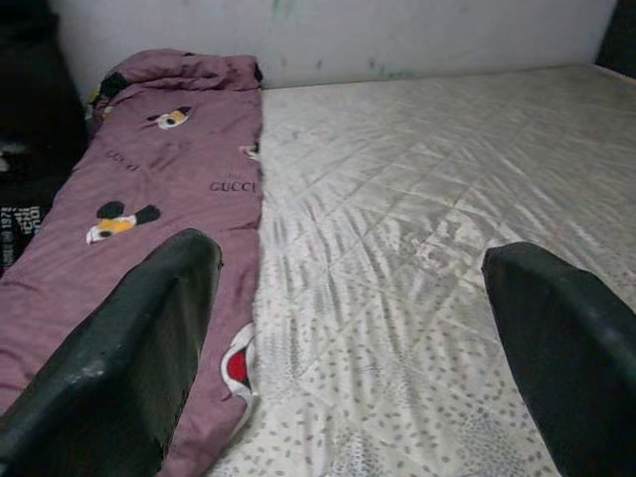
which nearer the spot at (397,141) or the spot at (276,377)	the spot at (276,377)
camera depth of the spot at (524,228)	74.5 centimetres
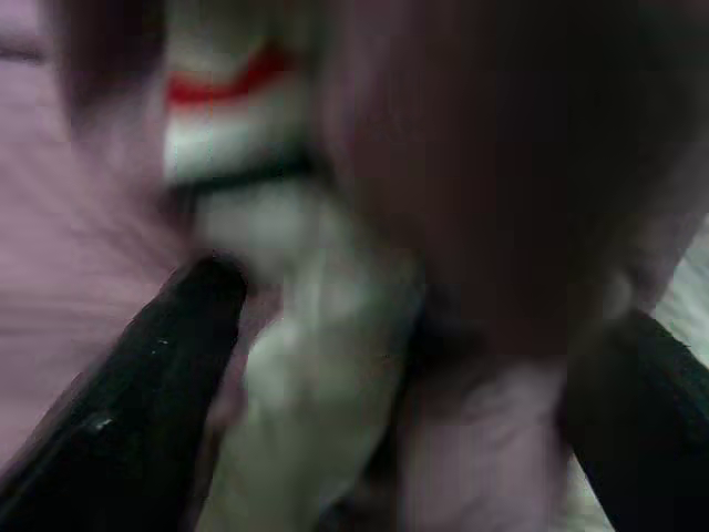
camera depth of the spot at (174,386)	6.8 centimetres
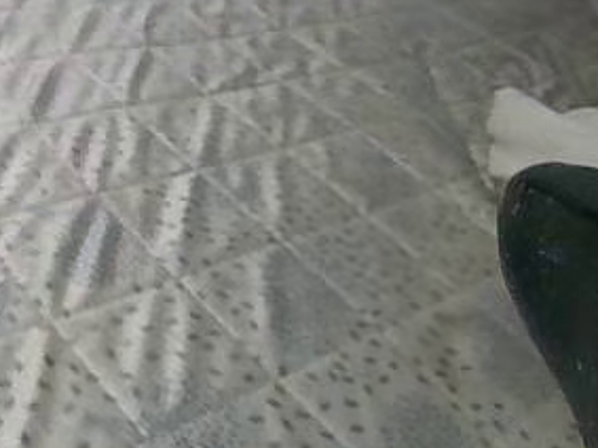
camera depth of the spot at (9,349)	49.3 centimetres
